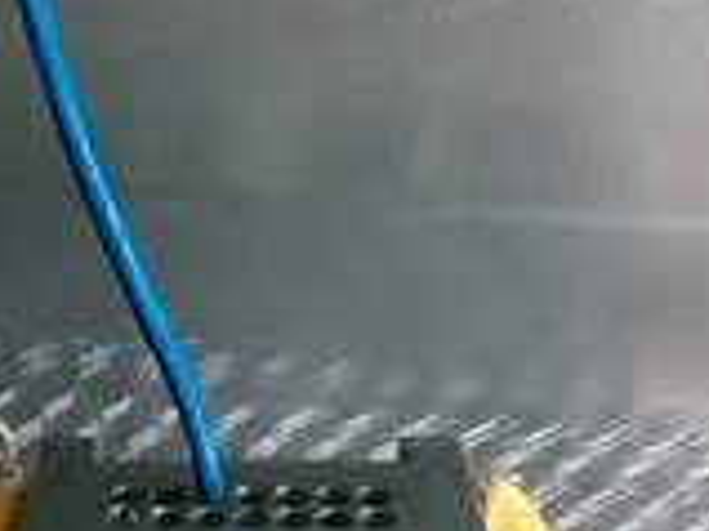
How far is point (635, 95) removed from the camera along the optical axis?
0.420 m

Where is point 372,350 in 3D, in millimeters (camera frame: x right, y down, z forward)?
(6, 27, 435)

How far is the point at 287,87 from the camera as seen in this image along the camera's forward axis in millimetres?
422

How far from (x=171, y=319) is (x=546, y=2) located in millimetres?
152

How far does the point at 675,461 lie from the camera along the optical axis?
43.9cm

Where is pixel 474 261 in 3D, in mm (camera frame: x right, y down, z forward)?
(38, -1, 430)

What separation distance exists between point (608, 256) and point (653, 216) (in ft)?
0.058

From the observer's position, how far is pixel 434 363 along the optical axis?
435 millimetres

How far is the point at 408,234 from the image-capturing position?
429 millimetres

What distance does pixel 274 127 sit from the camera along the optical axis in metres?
0.424

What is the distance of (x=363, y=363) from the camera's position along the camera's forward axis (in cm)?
43.6

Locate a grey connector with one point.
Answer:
[251,524]

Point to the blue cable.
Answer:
[78, 153]

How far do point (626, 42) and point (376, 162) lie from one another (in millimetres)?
82

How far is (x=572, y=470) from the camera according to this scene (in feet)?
1.444

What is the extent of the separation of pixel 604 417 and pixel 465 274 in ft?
0.211
